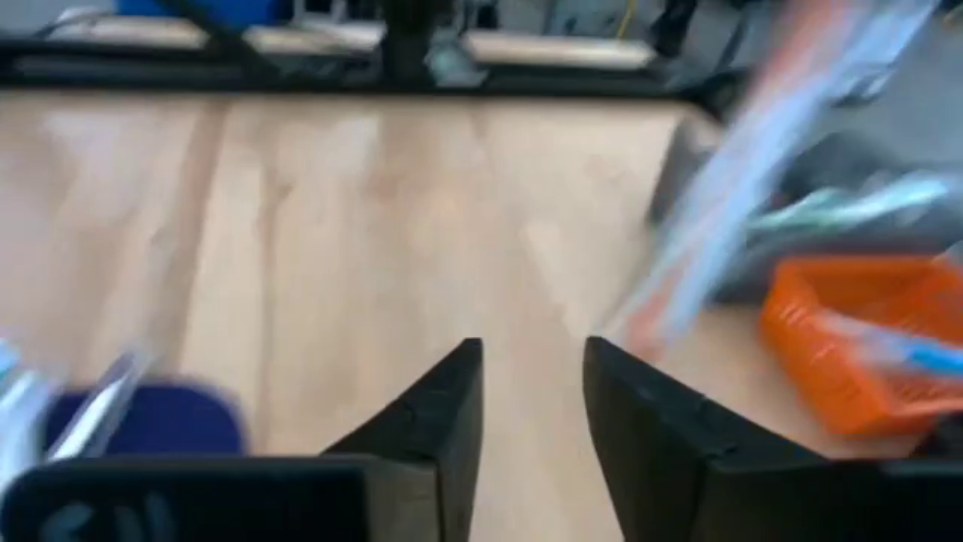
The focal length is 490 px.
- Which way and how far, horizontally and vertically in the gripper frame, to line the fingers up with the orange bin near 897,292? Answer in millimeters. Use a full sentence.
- To center the orange bin near 897,292 on the tool axis, the gripper moves 303 mm right and 87 mm down.
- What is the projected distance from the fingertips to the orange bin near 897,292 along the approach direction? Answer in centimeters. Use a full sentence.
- The forward distance from the fingertips along the gripper's pointing direction to the orange bin near 897,292 is 24.2 cm.
